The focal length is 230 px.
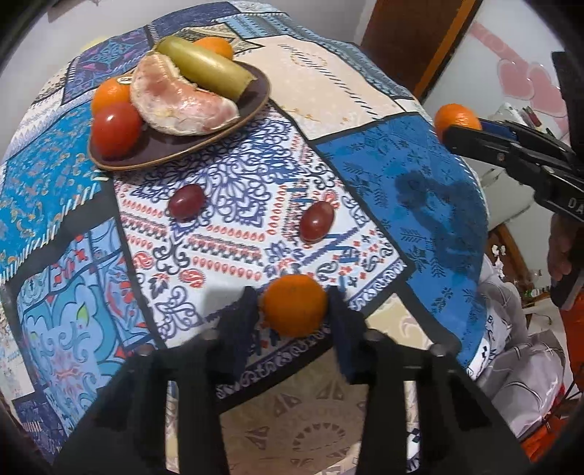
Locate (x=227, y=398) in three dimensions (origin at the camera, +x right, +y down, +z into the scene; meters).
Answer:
(-0.035, 0.087, 0.094)

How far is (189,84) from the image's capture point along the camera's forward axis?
0.437ft

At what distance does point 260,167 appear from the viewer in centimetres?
16.1

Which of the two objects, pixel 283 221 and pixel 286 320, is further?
pixel 283 221

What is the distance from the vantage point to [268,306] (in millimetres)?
108

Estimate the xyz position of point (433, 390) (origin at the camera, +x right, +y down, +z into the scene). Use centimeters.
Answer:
(4.5, 4.9, 4.8)

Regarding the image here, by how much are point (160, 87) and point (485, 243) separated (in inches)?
13.00

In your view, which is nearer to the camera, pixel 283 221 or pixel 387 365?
pixel 387 365

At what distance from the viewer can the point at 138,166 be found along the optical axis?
12.5 centimetres

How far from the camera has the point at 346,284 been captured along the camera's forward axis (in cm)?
13.5

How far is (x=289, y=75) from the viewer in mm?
225

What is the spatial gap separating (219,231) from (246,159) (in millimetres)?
61

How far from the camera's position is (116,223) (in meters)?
0.129

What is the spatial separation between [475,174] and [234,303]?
0.339 metres

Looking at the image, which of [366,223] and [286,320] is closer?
[286,320]

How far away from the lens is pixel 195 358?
0.205 feet

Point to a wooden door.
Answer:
[411, 41]

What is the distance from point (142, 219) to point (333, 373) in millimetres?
159
